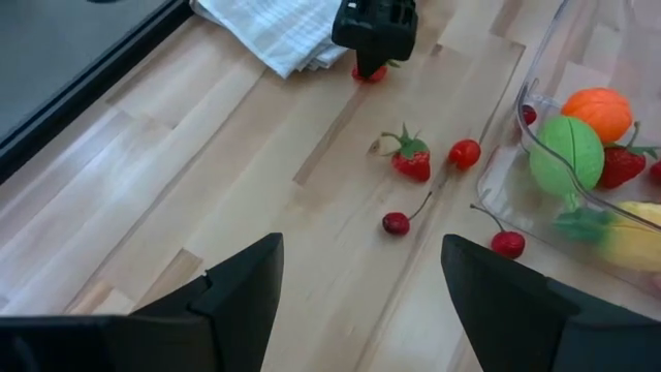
In the end effector's frame, what displacement reaches the green blob?
169mm right, 8mm up and 155mm forward, gripper frame.
How far left/right must the TCP travel to sit in line with the strawberry @ (x=409, y=160)?
Roughly 52mm right.
How far to the left or right of where the gripper is pointing is the red round fruit @ (x=465, y=154)?
Maybe 102mm right.
